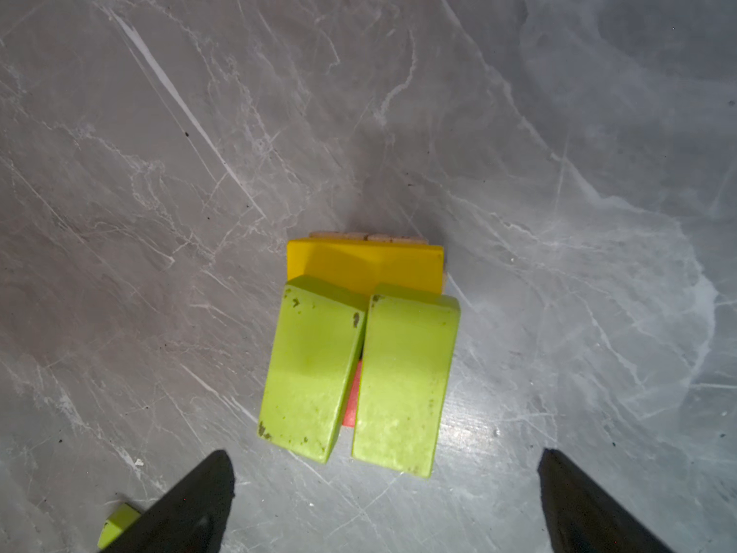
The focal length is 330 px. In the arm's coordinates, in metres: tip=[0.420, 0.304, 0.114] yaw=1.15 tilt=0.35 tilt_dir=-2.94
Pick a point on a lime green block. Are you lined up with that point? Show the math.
Lime green block: at (413, 319)
Spot straight below the gripper: (393, 423)
Gap right in the picture ≈ 0.006 m
Gap up in the picture ≈ 0.036 m
Picture right, in the arm's axes = (cos(yaw), sin(yaw)) = (cos(1.15), sin(1.15)) = (0.408, 0.913)
Picture up, in the arm's axes = (-sin(yaw), cos(yaw)) = (-0.913, 0.408)
Move = gap right × picture right + gap up × picture up = 0.006 × (0.408, 0.913) + 0.036 × (-0.913, 0.408) = (-0.030, 0.020) m
Target = tip + move = (0.420, 0.304) + (-0.030, 0.020) = (0.390, 0.324) m
Distance to move = √((-0.030)² + 0.020²) = 0.036 m
Lined up (within 0.02 m)? 0.036 ≥ 0.02, so no
